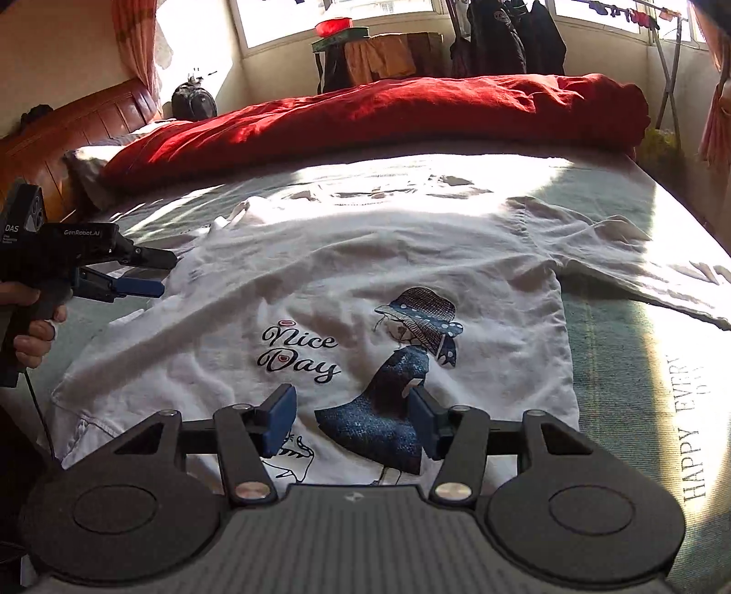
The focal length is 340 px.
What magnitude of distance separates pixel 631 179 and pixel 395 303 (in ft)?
1.824

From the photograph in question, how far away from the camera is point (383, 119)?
0.661 m

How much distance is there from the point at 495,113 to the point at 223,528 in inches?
30.69

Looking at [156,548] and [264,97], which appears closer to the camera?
[156,548]

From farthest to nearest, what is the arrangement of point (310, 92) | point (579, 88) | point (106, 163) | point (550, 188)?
point (310, 92)
point (106, 163)
point (579, 88)
point (550, 188)

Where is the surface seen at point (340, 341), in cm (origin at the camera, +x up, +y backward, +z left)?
(-2.0, -25.7, 0.9)

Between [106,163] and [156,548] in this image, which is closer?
[156,548]

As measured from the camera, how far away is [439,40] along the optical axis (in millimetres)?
1420

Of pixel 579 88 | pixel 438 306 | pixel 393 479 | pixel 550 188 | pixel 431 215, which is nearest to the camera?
pixel 393 479

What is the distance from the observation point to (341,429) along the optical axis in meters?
0.202

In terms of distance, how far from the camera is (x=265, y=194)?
590mm

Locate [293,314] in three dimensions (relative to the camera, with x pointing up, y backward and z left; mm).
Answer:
(1, -286, 51)

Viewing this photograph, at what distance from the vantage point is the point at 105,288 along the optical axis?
293 millimetres

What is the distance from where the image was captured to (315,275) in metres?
0.320

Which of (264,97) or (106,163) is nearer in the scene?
(106,163)

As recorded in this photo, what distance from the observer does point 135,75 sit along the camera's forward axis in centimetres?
120.6

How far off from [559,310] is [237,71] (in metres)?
2.894

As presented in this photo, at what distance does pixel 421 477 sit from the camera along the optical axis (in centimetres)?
17.3

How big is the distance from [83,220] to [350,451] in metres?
1.464

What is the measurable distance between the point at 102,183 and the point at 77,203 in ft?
0.566

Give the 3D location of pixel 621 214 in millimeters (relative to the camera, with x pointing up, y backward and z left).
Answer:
(138, -343, -366)

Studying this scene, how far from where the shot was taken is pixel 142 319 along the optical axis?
33.8cm

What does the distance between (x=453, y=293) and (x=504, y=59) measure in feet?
4.665
